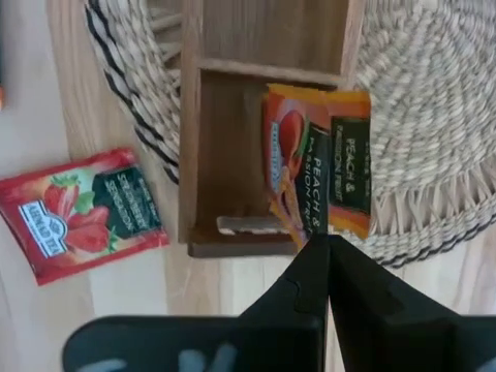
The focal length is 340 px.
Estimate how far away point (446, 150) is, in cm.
24.8
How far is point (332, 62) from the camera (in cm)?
16.1
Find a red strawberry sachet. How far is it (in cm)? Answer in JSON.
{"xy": [73, 215], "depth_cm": 18.7}
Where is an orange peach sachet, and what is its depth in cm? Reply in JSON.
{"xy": [319, 155], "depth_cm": 12.2}
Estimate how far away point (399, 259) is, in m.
0.27
